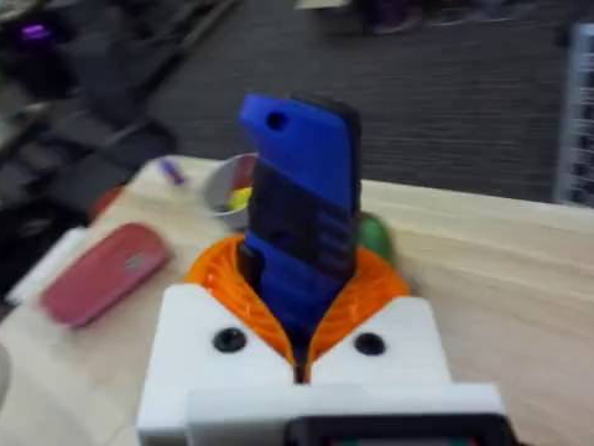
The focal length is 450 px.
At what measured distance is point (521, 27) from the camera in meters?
2.599

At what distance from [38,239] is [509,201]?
99.57 inches

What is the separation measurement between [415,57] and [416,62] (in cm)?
5.2

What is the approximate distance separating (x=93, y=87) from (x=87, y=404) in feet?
5.404

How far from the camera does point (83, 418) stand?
2.145 ft

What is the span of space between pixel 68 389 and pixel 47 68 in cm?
436.4

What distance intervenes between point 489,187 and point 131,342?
167.9cm

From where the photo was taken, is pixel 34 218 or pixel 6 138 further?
pixel 34 218

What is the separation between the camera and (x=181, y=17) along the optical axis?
4.388m

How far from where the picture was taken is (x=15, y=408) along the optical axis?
0.715 m

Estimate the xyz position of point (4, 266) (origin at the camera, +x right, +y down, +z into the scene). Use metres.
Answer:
(-1.603, 0.241, 2.451)

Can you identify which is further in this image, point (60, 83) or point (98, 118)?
point (60, 83)

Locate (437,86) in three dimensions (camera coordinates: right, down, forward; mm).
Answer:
(783, -766, 2533)

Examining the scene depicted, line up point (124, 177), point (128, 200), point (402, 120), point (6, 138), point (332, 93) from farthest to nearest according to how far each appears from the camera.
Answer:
point (332, 93) → point (402, 120) → point (6, 138) → point (124, 177) → point (128, 200)

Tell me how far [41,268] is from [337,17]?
285.2 cm

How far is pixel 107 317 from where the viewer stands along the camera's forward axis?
78.6 cm

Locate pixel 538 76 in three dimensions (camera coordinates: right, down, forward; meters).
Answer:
(1.213, -0.738, 2.281)

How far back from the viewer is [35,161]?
10.033 ft

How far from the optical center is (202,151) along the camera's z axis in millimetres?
3015

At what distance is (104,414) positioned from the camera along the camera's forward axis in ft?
2.111

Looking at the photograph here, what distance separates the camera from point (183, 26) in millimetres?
4397

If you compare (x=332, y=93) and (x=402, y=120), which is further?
(x=332, y=93)

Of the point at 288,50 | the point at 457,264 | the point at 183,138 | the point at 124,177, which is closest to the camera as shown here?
the point at 457,264
